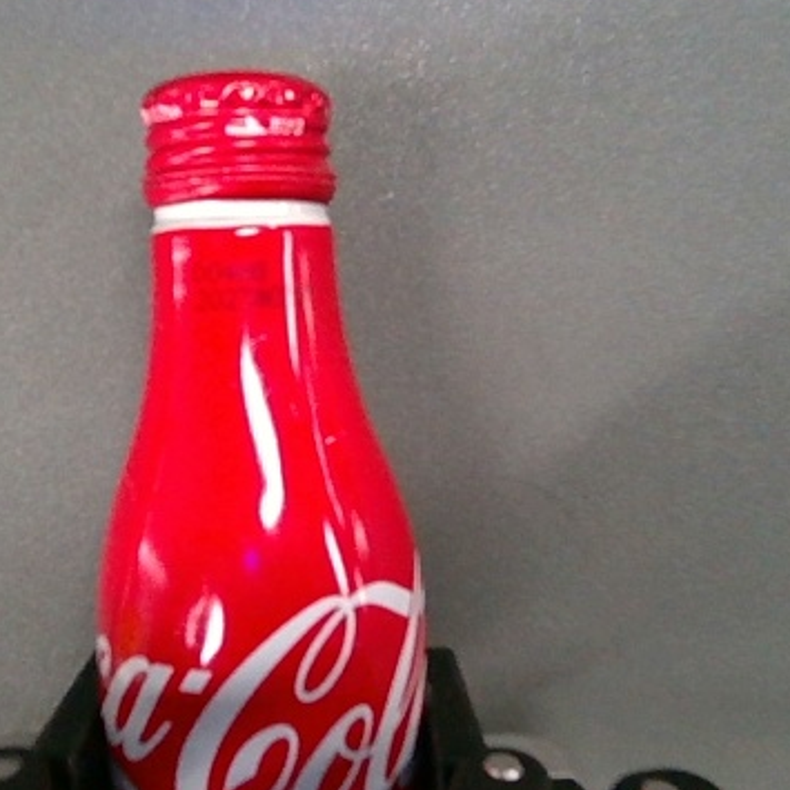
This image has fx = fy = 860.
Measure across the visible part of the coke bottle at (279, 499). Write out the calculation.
Actual span ~ 3.9 cm
Opposite edges: (116, 499), (399, 499)
Span in the image = 399 - 116 = 283 px
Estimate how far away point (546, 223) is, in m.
0.156
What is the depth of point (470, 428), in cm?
16.0
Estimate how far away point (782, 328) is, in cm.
15.9
